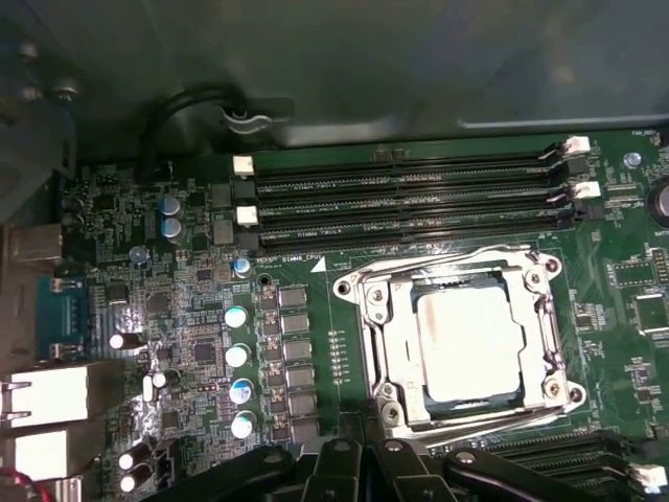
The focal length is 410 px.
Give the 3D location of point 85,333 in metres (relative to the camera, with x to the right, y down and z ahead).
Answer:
(-0.097, 0.030, 0.159)

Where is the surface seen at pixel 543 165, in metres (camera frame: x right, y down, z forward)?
(0.095, -0.041, 0.188)

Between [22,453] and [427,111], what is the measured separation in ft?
0.607

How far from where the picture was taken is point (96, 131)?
0.150m

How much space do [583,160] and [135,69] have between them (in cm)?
17.3

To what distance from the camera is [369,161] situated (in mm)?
183

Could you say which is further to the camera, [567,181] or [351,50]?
[567,181]

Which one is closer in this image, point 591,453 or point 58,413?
point 58,413

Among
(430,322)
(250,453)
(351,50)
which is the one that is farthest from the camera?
(430,322)

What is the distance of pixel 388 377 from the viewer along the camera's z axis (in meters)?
0.164

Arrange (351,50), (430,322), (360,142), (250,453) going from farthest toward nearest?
(360,142) → (430,322) → (351,50) → (250,453)

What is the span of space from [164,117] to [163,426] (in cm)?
11.4

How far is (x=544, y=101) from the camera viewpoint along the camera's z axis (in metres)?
0.170

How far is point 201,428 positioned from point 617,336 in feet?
0.596

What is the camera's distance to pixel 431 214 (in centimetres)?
18.1

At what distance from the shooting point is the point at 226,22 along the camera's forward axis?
11.1 centimetres

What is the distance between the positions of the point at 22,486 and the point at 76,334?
0.051 m

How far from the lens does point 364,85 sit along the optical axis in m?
0.147

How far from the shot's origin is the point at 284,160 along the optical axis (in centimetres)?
18.0

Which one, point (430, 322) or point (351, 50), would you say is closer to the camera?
point (351, 50)

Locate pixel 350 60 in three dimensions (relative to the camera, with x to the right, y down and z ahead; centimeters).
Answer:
(0.5, -6.3, 13.2)

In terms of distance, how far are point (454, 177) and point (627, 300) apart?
0.317 feet

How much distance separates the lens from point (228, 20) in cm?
11.0
